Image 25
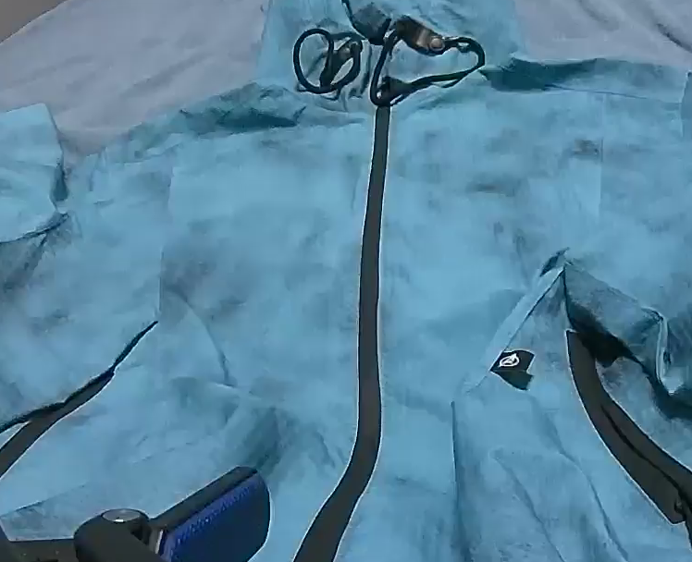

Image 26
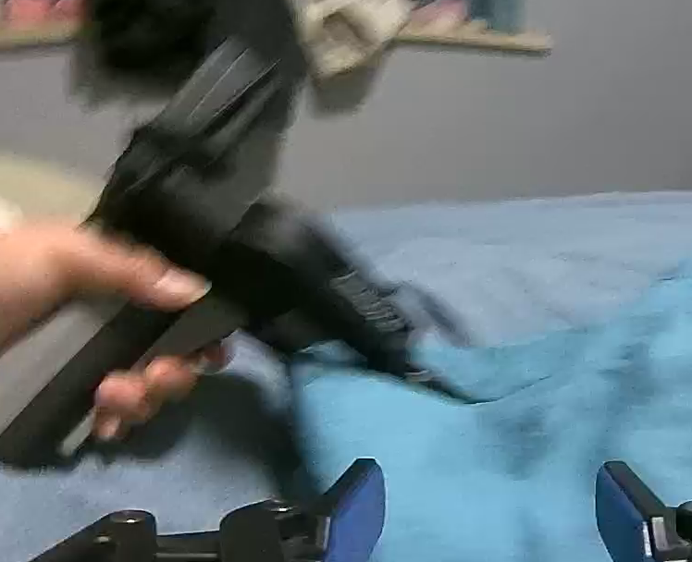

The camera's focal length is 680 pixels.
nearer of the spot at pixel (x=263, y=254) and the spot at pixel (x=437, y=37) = spot at pixel (x=263, y=254)
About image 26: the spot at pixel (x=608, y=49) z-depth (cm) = 231.4
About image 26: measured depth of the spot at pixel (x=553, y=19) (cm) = 221.5
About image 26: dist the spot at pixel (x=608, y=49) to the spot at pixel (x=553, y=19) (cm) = 27.1
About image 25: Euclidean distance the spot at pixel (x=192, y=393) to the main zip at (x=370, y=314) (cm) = 13.0
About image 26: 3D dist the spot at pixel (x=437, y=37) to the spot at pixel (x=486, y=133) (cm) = 38.2
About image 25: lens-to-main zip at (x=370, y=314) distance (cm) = 43.9
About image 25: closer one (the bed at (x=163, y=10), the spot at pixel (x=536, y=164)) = spot at pixel (x=536, y=164)
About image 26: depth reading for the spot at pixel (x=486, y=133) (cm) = 228.2
